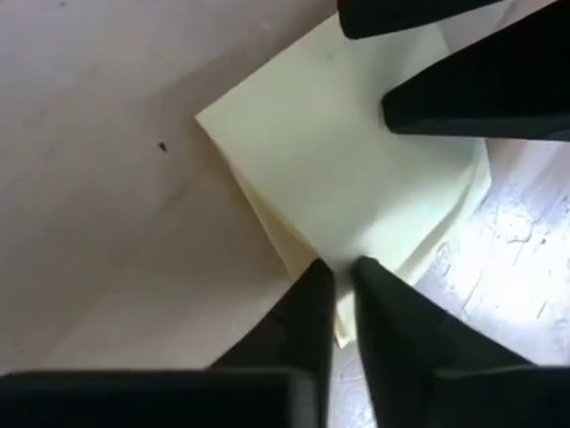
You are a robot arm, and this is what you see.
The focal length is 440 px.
How distant is the point at (561, 247) from the point at (449, 211) in millimeters? Tell me briefly.
Close to 77 mm.
Need depth of the point at (101, 420) from the camera. [millimeters] Tell me briefly.
Depth: 37 mm.
Identify the one closer to the camera: the point at (299, 73) or the point at (550, 415). Tell me briefly.
I'd say the point at (550, 415).
Where along the depth axis is the point at (311, 328), counting from the camera in millimeters? Tell me briefly.
Close to 70 mm.
Need the farther of the point at (449, 211) and the point at (77, 99) from the camera. Tell me briefly.
The point at (449, 211) is further.
Please report the distance between the lens and the point at (561, 247). [millimeters] Tell me briefly.
Looks like 171 mm.
I'd like to know the distance between the point at (77, 99) and the point at (299, 73). [millimeters] Tell me briefly.
It comes to 47 mm.
